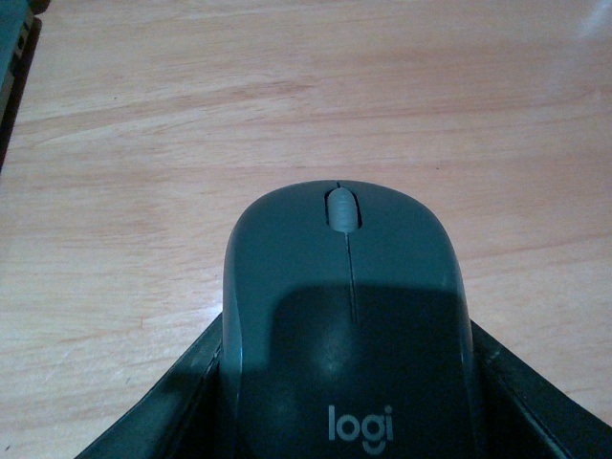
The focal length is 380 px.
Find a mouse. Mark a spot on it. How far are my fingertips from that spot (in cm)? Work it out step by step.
Where the fingertips would meet: pixel (336, 319), depth ≈ 10.0 cm
Mouse: pixel (347, 356), depth ≈ 7.1 cm
Forward = object depth − fingertip depth = 7.1 − 10.0 = -2.9 cm
Right of the fingertips ≈ 0.0 cm
Down from the fingertips ≈ 0.0 cm
Total distance = √(forward² + right² + down²) = √((-2.9)² + 0.0² + 0.0²) = 2.9 cm
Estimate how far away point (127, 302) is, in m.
0.113
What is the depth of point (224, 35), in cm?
17.8
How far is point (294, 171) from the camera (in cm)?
14.0
